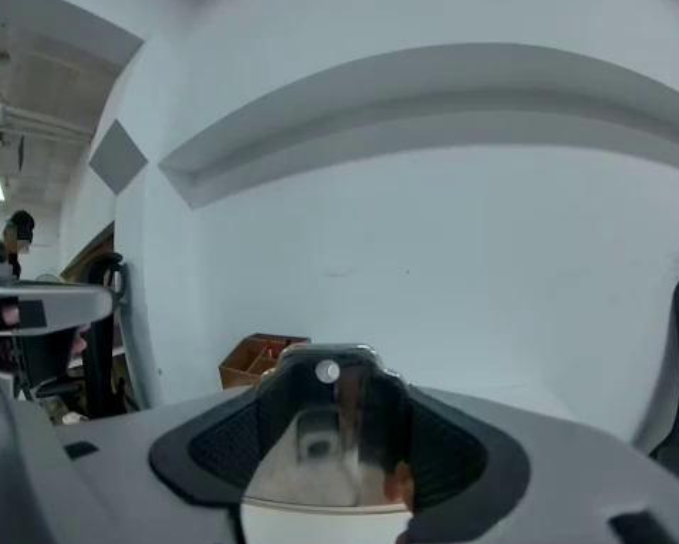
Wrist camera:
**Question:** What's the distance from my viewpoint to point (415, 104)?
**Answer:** 45.7 centimeters

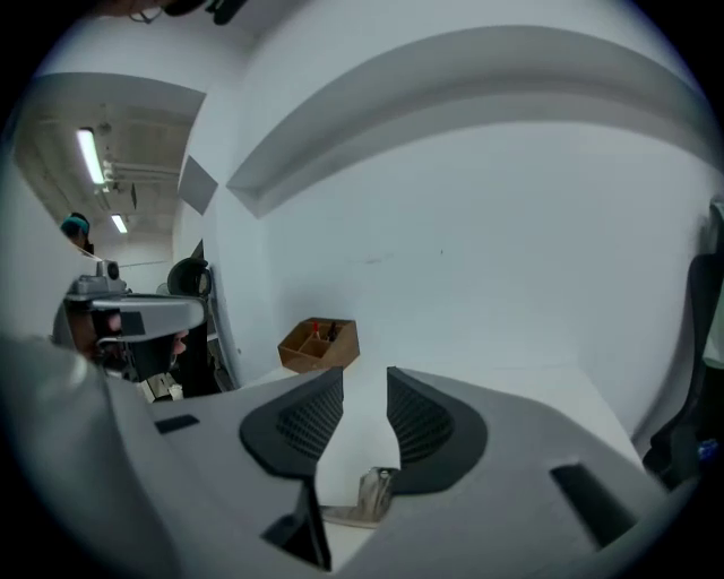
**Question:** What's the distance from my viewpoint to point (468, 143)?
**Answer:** 28.4 centimeters

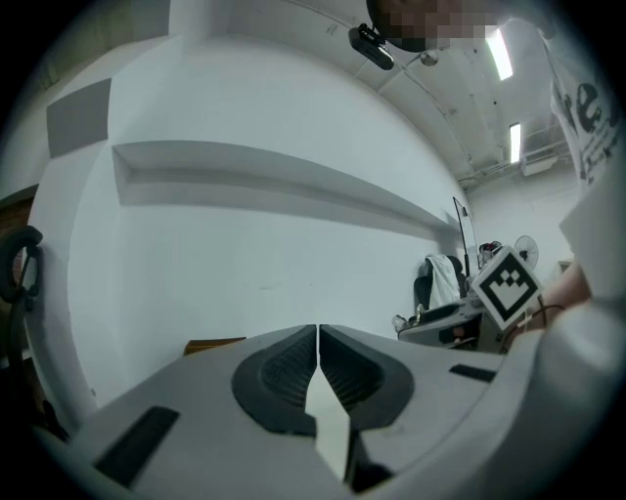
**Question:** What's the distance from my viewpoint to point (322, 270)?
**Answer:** 61.4 centimeters

